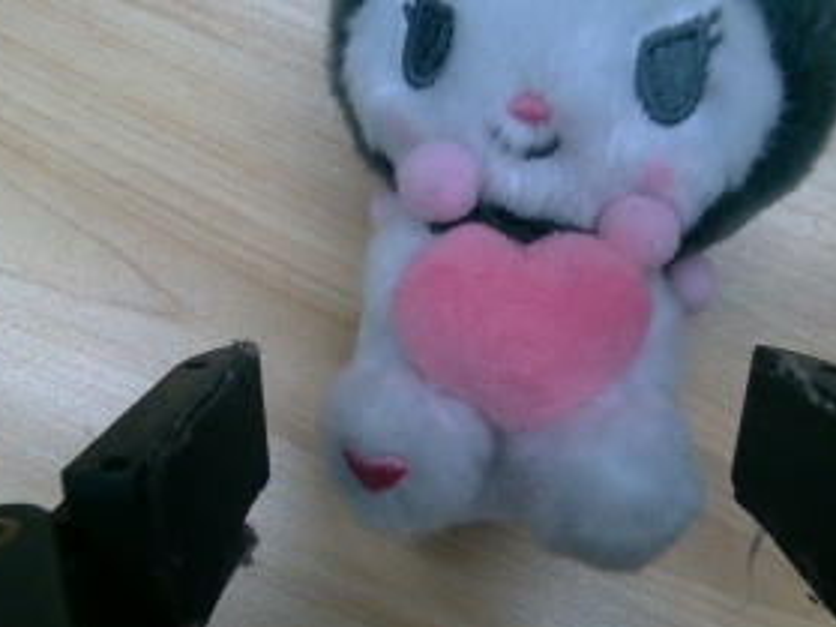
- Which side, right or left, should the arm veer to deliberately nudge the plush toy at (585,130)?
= right
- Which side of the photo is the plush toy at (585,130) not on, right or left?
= left
